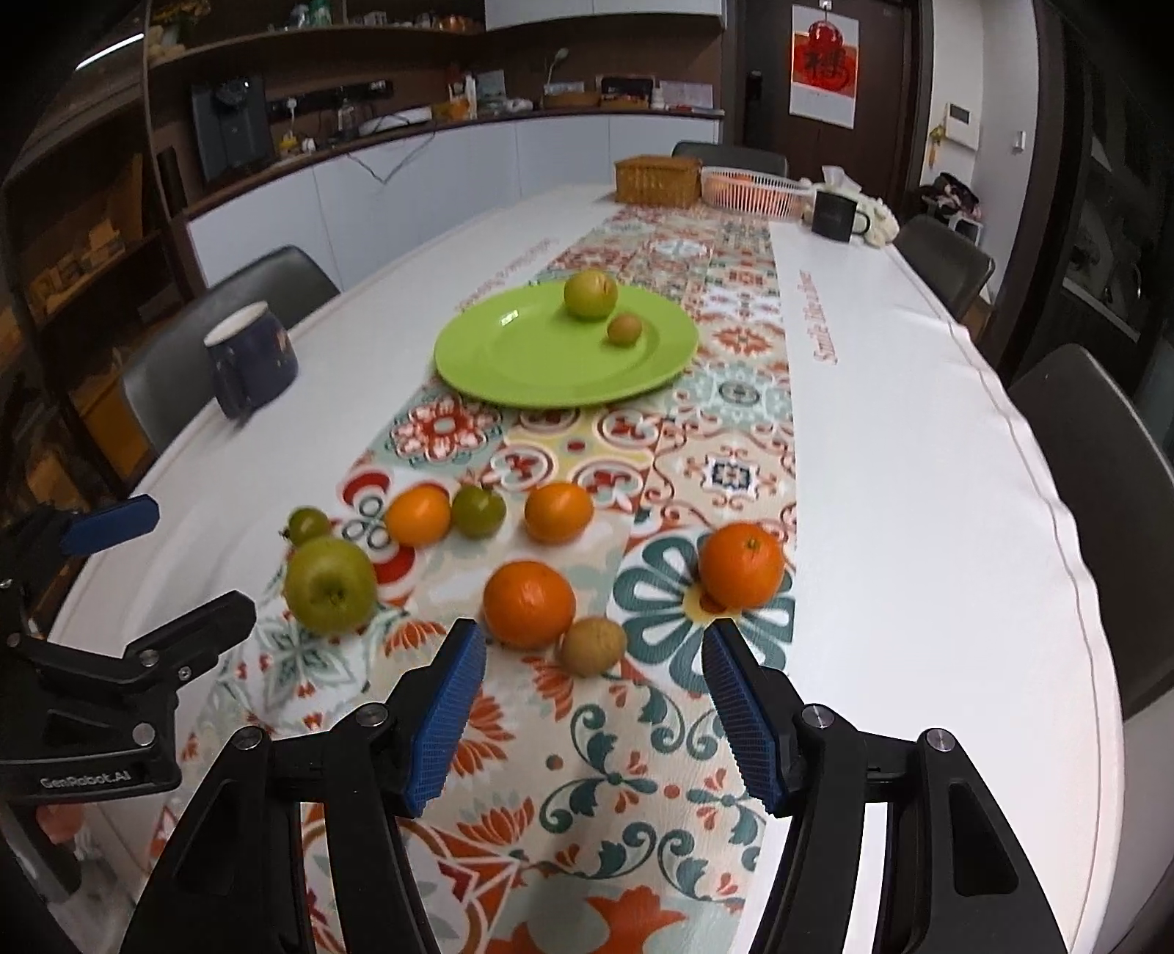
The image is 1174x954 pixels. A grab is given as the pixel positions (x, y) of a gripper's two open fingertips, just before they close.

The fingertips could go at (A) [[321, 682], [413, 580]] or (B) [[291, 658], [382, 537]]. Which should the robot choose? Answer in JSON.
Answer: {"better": "B", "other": "slips"}

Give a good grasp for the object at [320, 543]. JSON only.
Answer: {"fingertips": [[293, 625], [387, 562]]}

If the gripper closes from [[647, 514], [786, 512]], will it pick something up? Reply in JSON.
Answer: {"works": false, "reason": "misses"}

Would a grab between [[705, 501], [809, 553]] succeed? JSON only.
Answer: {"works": false, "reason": "misses"}

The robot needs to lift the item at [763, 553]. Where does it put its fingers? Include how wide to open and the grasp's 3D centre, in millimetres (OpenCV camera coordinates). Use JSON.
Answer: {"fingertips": [[677, 554], [793, 604]], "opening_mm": 63, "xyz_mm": [68, 36, 208]}

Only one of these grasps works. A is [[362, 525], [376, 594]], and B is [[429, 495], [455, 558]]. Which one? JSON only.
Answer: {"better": "B", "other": "misses"}

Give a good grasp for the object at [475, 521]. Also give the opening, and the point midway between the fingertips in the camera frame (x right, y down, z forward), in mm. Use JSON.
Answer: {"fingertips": [[446, 563], [450, 495]], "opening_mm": 47, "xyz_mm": [-79, 12, 236]}

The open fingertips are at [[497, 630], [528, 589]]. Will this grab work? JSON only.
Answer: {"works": false, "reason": "too_narrow"}

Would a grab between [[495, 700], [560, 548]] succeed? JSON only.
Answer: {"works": true}

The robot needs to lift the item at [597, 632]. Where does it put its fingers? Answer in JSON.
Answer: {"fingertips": [[535, 683], [580, 576]]}

